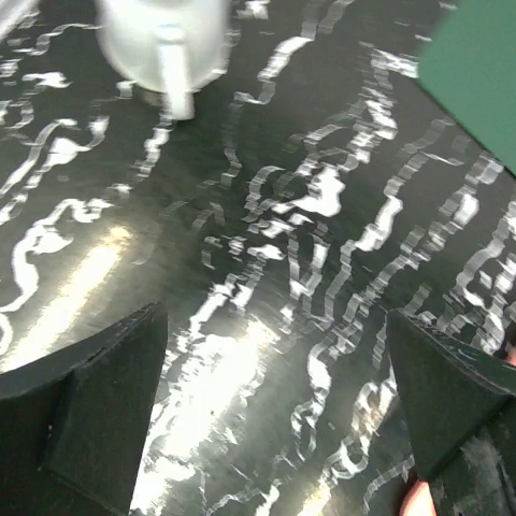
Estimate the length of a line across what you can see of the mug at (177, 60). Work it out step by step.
Actual size ≈ 7.8 cm
Edges: (108, 60), (221, 60)
Size in the image = 221 − 108 = 113 px
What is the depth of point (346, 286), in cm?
33.2
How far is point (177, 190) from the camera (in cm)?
29.9
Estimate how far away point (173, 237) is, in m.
0.299
